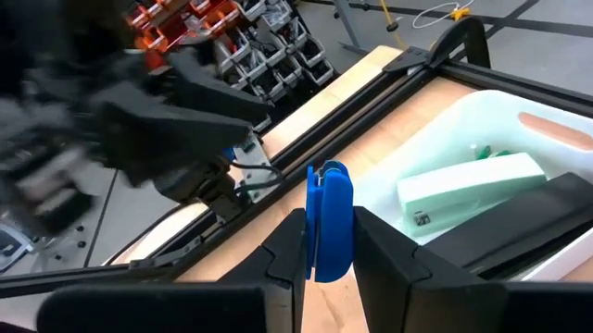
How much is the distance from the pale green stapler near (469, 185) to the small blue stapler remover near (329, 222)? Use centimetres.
approx 20.2 cm
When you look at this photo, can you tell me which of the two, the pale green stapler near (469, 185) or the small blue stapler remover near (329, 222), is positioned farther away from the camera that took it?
Probably the pale green stapler.
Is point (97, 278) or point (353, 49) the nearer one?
It looks like point (97, 278) is nearer.
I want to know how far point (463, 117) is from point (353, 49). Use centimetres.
My estimate is 234.1 cm.
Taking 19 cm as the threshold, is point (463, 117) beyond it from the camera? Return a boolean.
True
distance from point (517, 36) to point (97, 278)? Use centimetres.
About 211.7 cm apart.
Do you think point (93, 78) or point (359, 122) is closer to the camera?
Point (93, 78) is nearer.
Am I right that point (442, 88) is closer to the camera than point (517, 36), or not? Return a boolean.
True
